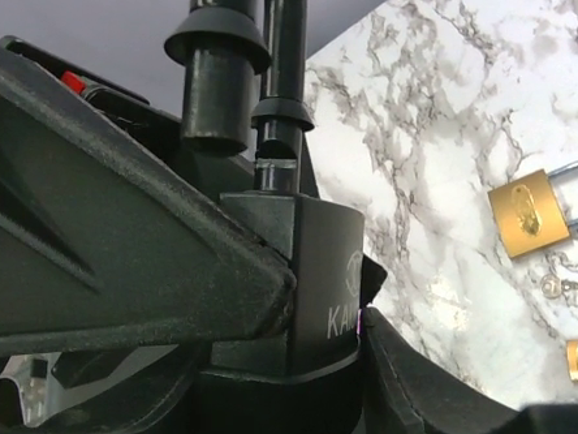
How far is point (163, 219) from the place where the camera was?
0.089m

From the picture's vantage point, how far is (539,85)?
0.468 metres

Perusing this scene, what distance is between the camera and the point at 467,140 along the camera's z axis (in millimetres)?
495

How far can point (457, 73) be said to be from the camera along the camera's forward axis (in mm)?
533

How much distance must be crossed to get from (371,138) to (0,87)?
50.7cm

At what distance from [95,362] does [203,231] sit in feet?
0.371

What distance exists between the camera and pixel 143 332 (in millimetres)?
89

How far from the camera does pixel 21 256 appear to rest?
101 mm

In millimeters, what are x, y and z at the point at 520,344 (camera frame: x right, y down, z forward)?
(184, 102, 391)

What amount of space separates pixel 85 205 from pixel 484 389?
383 millimetres

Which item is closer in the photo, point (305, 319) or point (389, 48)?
point (305, 319)

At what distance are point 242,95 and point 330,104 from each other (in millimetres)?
578

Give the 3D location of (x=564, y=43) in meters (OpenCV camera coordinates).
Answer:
(0.256, -0.161, 0.468)

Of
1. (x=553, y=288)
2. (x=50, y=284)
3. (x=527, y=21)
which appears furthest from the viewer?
(x=527, y=21)

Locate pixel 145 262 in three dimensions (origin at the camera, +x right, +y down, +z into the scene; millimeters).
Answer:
(-25, 8, 90)

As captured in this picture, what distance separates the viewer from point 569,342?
36.1cm

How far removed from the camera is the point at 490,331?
0.410 metres

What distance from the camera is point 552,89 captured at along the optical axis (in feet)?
1.502

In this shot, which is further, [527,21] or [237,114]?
[527,21]

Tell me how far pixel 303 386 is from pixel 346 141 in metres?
0.523

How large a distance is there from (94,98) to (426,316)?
381mm

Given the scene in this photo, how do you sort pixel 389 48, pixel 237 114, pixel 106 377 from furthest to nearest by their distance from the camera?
1. pixel 389 48
2. pixel 106 377
3. pixel 237 114

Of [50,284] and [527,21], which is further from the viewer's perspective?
[527,21]
